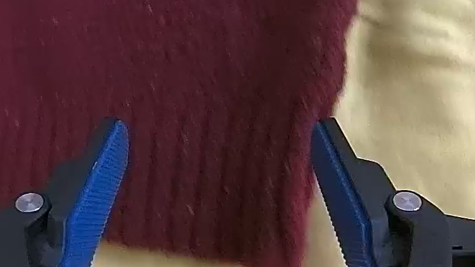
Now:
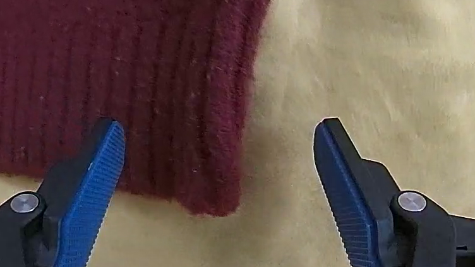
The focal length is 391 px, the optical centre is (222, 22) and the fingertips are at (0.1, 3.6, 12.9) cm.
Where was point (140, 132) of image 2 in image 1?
[210, 209]
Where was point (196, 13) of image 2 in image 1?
[269, 108]
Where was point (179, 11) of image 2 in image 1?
[250, 102]
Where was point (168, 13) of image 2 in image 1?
[238, 103]
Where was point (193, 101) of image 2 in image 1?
[272, 190]
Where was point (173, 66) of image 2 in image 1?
[244, 152]
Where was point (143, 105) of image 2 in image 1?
[213, 184]
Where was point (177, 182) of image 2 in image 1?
[246, 251]
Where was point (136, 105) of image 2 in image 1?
[206, 185]
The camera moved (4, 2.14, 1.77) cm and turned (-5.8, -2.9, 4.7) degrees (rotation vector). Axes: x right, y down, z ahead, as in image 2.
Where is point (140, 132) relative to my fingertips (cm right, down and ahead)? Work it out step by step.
In image 1: (210, 209)
Lens distortion: noticeable, but triangulation still works here
Without the rotation = (210, 209) rotated by (5.8, 2.9, -4.7) degrees = (243, 162)
Disparity in x = 243 - 140 = 103 px
Pixels from centre = 243 - 222 = 21 px
Depth = (focal length × move right - pixels from centre × move ahead) / disparity = (391 × 4 - 21 × 1.77) / 103 = (1564 - 37.17) / 103 = 1526.83 / 103 = 14.8 cm
Right of the camera ≈ -3.2 cm
Down from the camera ≈ 4.4 cm
Offset = (right, down, depth) - fingertips = (-3.2, 4.4, 14.8) - (0.1, 3.6, 12.9) = (-3.3, 0.8, 1.9) cm
Between the fingers? no
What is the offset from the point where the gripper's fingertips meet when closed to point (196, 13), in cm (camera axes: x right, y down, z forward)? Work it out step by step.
In image 1: (269, 108)
Lens distortion: small
Without the rotation = (269, 108) rotated by (5.8, 2.9, -4.7) degrees = (294, 63)
Disparity in x = 294 - 196 = 98 px
Pixels from centre = 294 - 222 = 72 px
Depth = (focal length × move right - pixels from centre × move ahead) / disparity = (391 × 4 - 72 × 1.77) / 98 = (1564 - 127.44) / 98 = 1436.56 / 98 = 14.7 cm
Right of the camera = (x - centre x) × depth / focal length = (196 - 222) × 14.7 / 391 = -1.0 cm
Down from the camera = (y - centre y) × depth / focal length = (13 - 22) × 14.7 / 391 = -0.3 cm
Offset = (right, down, depth) - fingertips = (-1.0, -0.3, 14.7) - (0.1, 3.6, 12.9) = (-1.1, -3.9, 1.8) cm
Between the fingers? no
